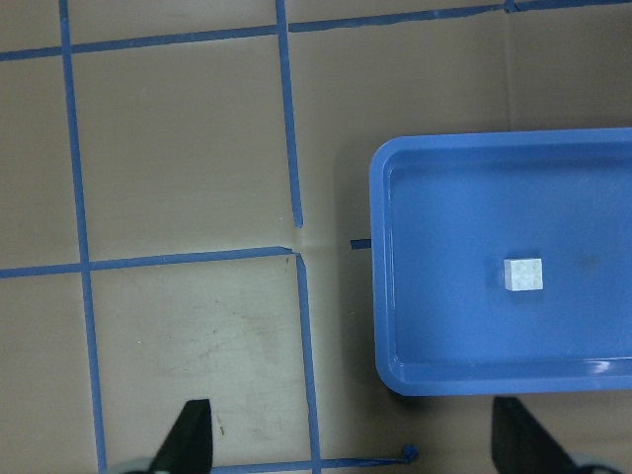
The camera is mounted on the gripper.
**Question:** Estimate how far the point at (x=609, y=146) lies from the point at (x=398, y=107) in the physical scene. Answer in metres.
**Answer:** Around 0.222 m.

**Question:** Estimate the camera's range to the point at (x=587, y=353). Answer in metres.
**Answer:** 0.496 m or so.

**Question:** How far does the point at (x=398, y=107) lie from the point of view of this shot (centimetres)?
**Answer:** It's about 49.8 cm away.

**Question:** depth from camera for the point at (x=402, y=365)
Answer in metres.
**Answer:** Roughly 0.498 m from the viewpoint.

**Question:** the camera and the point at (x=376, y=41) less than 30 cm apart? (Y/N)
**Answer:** N.

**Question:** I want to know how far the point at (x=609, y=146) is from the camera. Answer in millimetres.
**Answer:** Around 475 mm.

